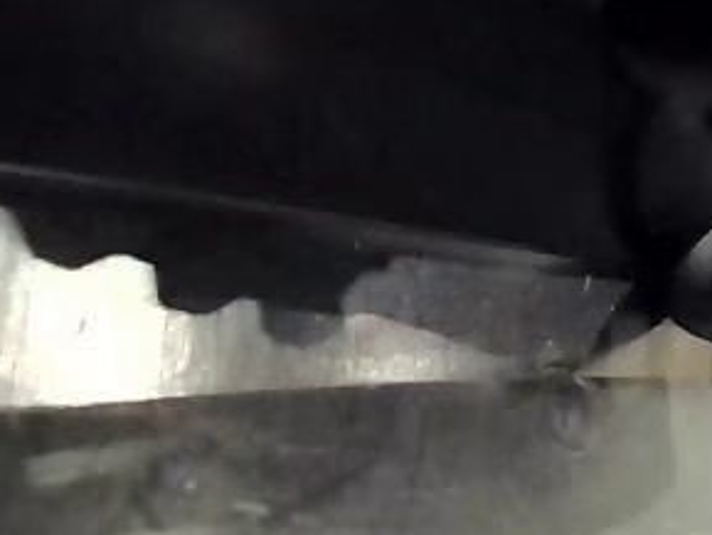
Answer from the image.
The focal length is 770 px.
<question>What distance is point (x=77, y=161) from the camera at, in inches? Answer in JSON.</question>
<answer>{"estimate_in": 4.1}</answer>
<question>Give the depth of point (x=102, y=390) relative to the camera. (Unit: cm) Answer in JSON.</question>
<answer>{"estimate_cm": 10.5}</answer>
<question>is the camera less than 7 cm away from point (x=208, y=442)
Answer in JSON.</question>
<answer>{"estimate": false}</answer>
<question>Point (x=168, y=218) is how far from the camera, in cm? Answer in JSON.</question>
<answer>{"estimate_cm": 11.2}</answer>
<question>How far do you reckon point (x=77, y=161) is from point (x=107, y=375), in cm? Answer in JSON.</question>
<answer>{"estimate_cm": 2.8}</answer>
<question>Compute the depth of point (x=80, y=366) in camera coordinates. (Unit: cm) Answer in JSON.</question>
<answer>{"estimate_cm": 10.3}</answer>
